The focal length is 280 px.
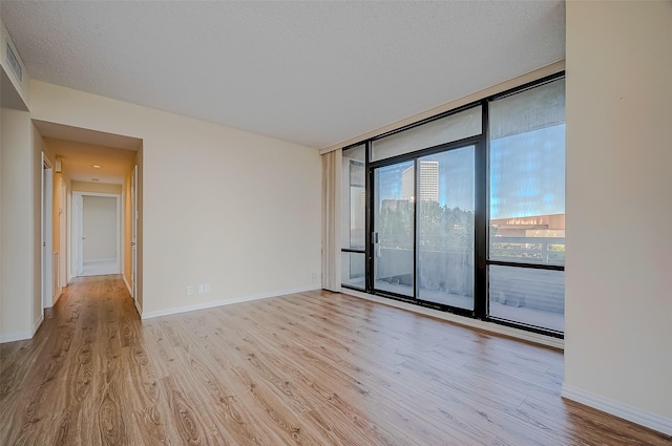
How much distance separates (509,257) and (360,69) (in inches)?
104

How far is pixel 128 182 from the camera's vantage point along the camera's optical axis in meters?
6.15

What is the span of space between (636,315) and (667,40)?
1.70 metres

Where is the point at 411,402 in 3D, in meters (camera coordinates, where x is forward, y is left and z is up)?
(1.98, -0.53, -1.26)

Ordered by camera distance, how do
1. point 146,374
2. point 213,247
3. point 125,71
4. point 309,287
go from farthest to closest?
1. point 309,287
2. point 213,247
3. point 125,71
4. point 146,374

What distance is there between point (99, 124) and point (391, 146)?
402 cm

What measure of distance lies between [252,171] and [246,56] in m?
2.41

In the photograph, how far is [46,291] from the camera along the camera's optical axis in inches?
170

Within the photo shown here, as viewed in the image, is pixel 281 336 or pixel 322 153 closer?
pixel 281 336

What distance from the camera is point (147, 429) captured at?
1.71m

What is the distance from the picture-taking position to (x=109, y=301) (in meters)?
4.81

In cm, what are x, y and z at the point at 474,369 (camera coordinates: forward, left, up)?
(243, -119, -127)

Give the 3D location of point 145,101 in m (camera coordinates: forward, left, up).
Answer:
(3.62, 2.45, 1.56)

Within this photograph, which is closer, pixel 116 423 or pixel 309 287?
pixel 116 423

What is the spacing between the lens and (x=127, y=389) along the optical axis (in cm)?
214

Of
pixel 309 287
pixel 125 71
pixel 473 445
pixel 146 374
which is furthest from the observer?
pixel 309 287

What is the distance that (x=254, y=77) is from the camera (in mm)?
3004

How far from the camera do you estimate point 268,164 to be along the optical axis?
16.6ft

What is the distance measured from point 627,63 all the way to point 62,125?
5.33 m

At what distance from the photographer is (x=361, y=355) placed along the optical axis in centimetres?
273

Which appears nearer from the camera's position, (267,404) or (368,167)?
(267,404)

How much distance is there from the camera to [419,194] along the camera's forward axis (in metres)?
4.24

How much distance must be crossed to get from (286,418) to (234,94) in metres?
3.36
